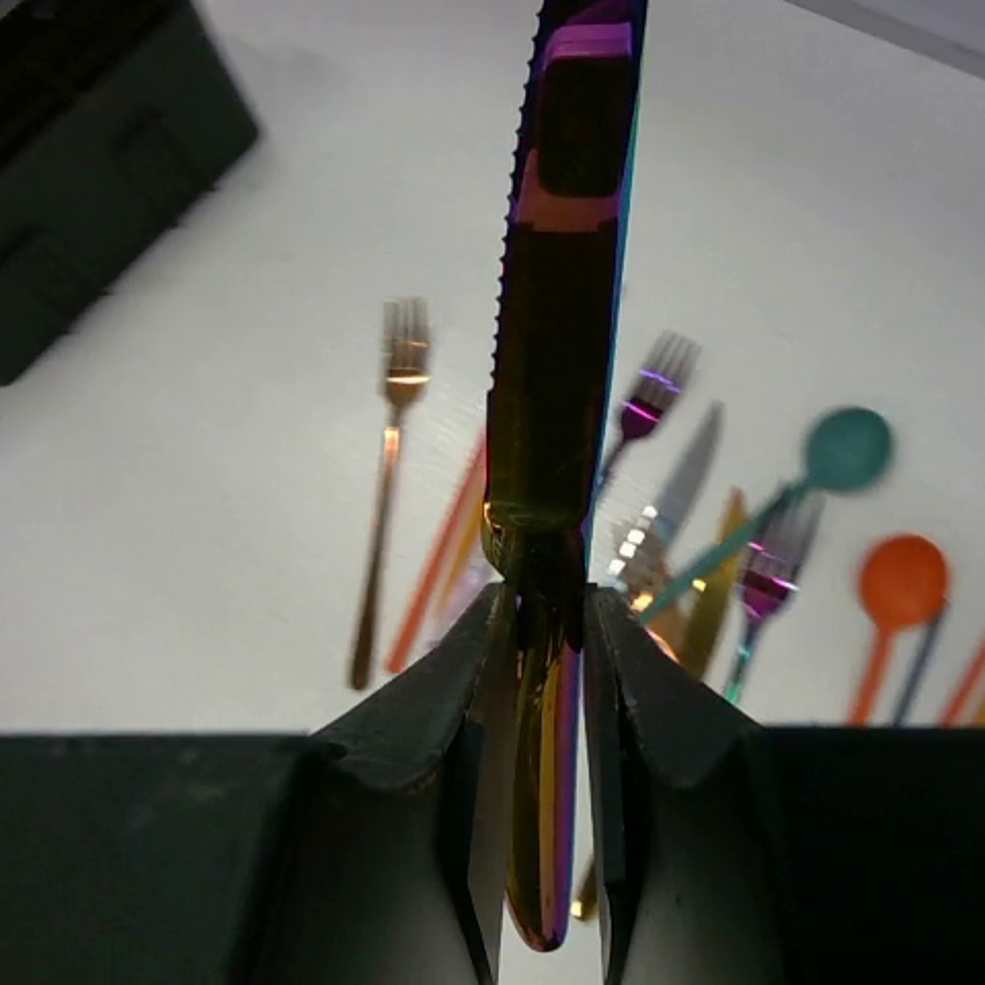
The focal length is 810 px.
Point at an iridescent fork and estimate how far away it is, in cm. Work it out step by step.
Position in the image: (776, 555)
Opposite edges: (740, 586), (789, 602)
Span in the image = sqrt((789 - 740)^2 + (602 - 586)^2) = 52 px
Physical span ≈ 2.5 cm
Depth = focal length * physical span / span in the image = 810 * 2.5 / 52 = 38.9 cm
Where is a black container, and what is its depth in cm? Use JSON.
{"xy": [66, 124], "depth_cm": 40.1}
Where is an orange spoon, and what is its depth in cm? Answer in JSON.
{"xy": [905, 573], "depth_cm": 38.6}
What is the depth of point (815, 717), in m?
0.379
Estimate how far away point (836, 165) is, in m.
0.471
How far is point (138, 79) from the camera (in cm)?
41.7
